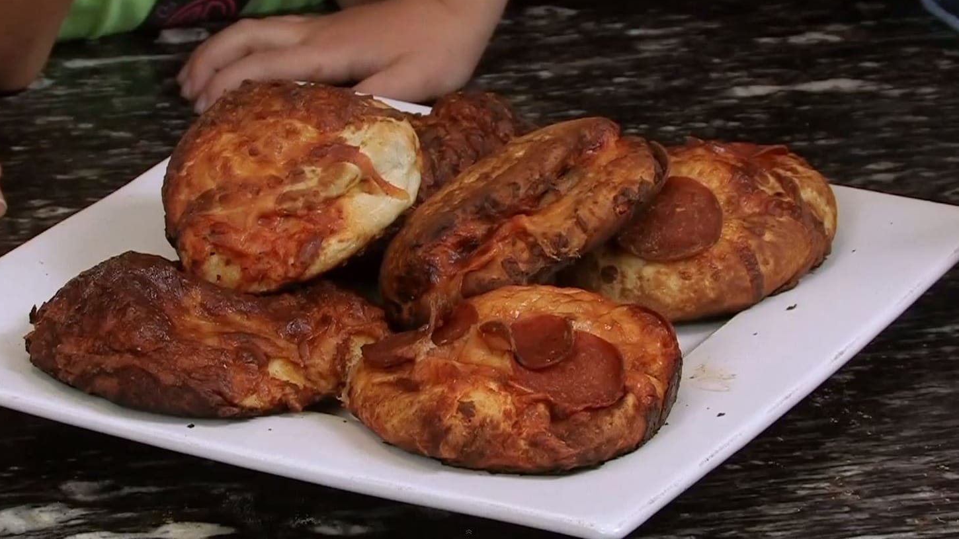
What distance is the pepperoni slice at [579, 377] from the camera at?
(a) 399 mm
(b) 661 mm
(c) 1096 mm
b
What would a ruler say the pepperoni slice at [579, 377] is, lengthwise?
(a) 67 mm
(b) 34 mm
(c) 8 mm
(d) 17 mm
b
Quick one: depth of the dark burnt pizza roll at [198, 342]?
(a) 693 mm
(b) 451 mm
a
How long is the dark burnt pizza roll at [198, 342]?
(a) 183 mm
(b) 297 mm
(c) 483 mm
(d) 112 mm
d
